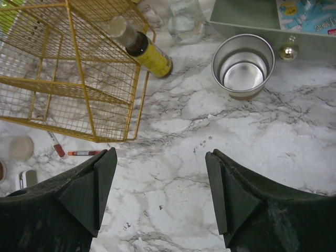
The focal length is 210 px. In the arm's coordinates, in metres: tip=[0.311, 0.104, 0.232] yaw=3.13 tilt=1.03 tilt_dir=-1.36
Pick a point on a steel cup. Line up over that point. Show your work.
Steel cup: pixel (243, 65)
Where the gripper would land: (212, 153)
Gap right in the image ≈ 0.059 m
Gap up in the image ≈ 0.144 m
Image right, in the arm's axes = (cos(yaw), sin(yaw)) = (cos(3.13), sin(3.13)) = (-1.000, 0.012)
Image up, in the arm's axes = (-sin(yaw), cos(yaw)) = (-0.012, -1.000)
Move = gap right × image right + gap up × image up = 0.059 × (-1.000, 0.012) + 0.144 × (-0.012, -1.000) = (-0.061, -0.143) m
New position = tip + move = (0.311, 0.104) + (-0.061, -0.143) = (0.250, -0.039) m
Length of the move = √((-0.061)² + (-0.143)²) = 0.155 m
Lined up before the move (within 0.02 m)? 0.155 ≥ 0.02, so no
